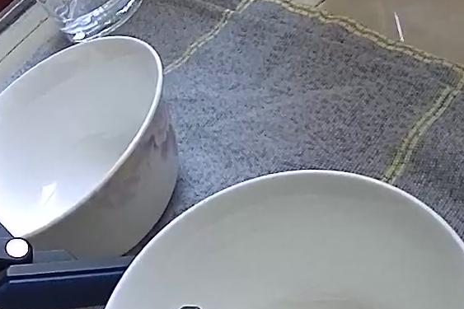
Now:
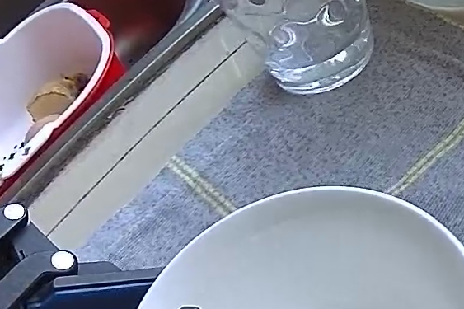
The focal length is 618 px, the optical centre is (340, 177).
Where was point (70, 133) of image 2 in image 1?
out of view
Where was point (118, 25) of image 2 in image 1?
out of view
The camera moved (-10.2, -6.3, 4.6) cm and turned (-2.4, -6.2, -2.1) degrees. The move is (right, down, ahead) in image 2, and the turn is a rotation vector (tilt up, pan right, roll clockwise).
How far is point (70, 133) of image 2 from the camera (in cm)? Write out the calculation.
Same point in image 1: out of view, so can't triangulate
Depth: about 37.3 cm
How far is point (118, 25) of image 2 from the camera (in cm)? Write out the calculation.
Same point in image 1: out of view, so can't triangulate
Depth: about 47.7 cm
